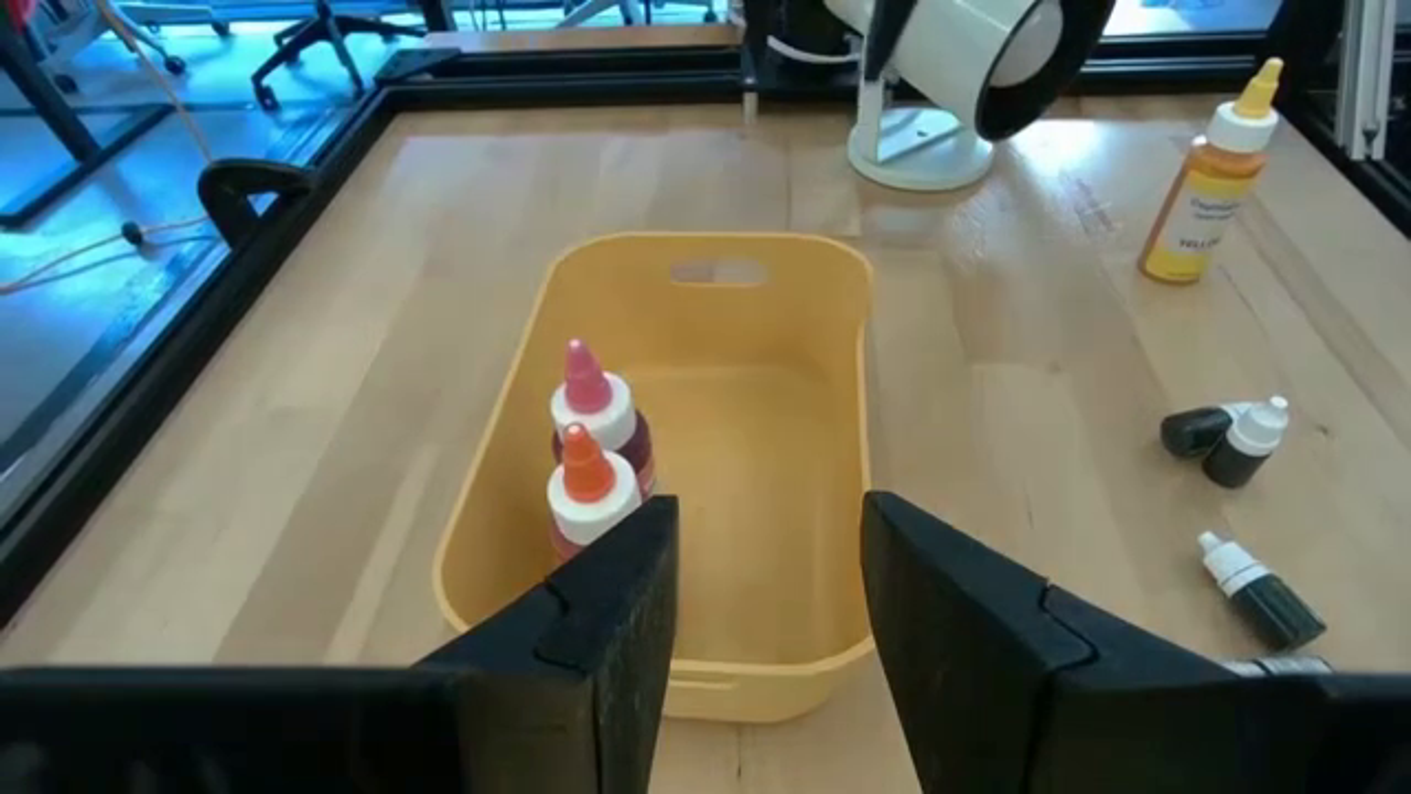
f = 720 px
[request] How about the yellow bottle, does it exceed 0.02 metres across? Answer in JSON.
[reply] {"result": true}
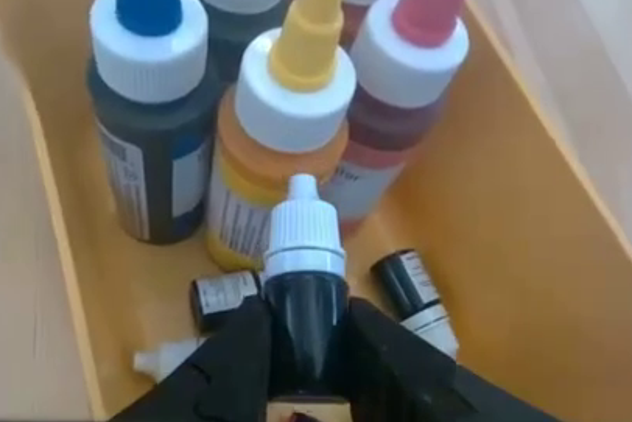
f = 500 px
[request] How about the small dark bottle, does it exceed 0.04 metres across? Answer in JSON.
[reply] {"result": false}
